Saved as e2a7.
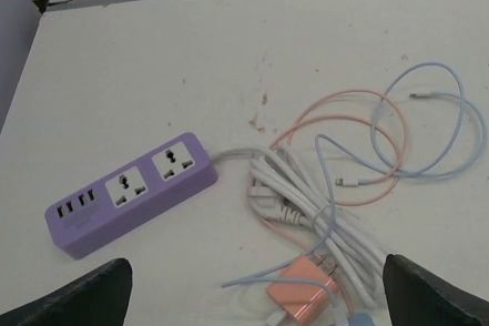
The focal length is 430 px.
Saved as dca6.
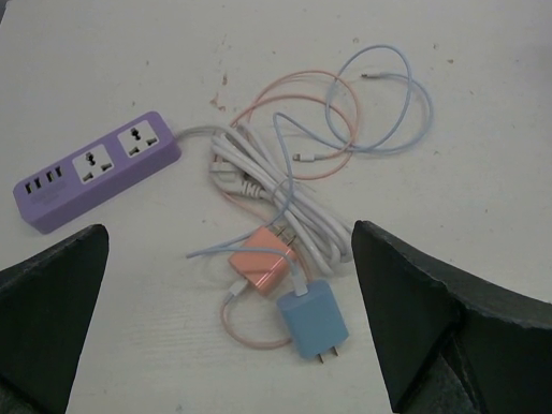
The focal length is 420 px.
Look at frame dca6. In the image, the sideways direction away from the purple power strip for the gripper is right.
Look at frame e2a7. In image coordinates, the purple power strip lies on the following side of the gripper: left.
